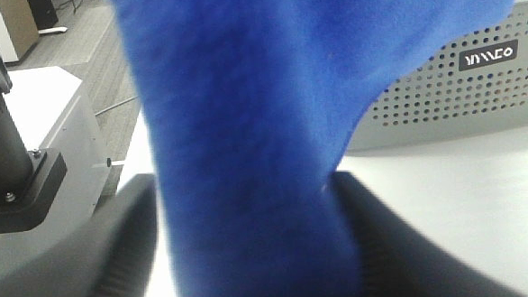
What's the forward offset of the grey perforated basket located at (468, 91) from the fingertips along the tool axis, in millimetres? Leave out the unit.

315

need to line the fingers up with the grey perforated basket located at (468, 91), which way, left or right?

right

